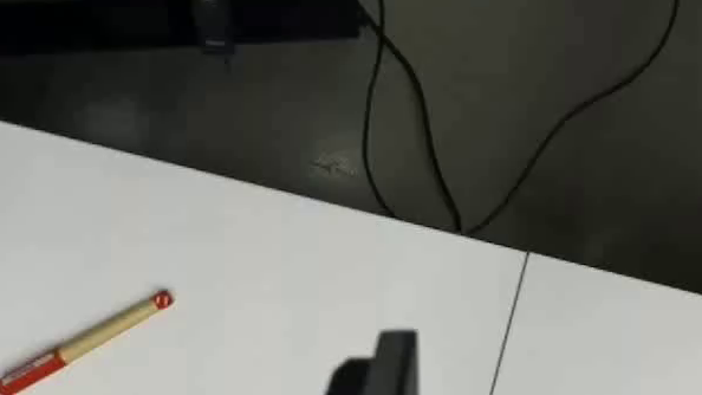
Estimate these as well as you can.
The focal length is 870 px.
- Say the depth of the spot at x=346, y=37. Roughly is fine. Answer in a sentence.
- It's 1.4 meters away.
- farther from camera: the spot at x=598, y=190 or the spot at x=186, y=293? Answer in a sentence.
- That's the spot at x=598, y=190.
- What's the distance between the spot at x=598, y=190 and the spot at x=206, y=162? Roughly is fine. Tell me briefly.
- About 0.7 meters.
- Range to the spot at x=441, y=198? Roughly is fine. Tell me briefly.
- Estimated at 1.5 meters.
- Check: the spot at x=206, y=162 nearer than 0.85 meters to camera? Yes or no?
- no
